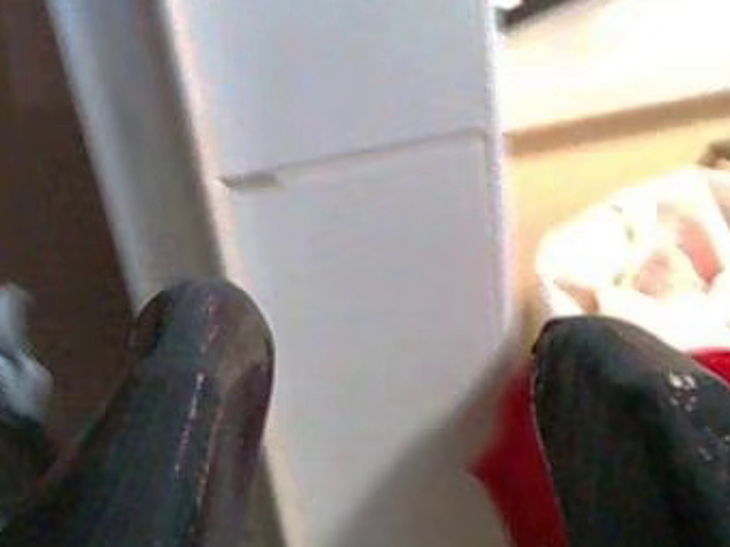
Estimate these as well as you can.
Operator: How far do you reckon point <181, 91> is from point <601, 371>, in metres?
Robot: 0.305 metres
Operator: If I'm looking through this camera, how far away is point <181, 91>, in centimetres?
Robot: 36.1 centimetres
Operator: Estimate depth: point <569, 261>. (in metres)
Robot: 0.525 metres
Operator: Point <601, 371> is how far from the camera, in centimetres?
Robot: 8.5 centimetres
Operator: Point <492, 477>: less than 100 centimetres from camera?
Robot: yep
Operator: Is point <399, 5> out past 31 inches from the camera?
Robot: nope
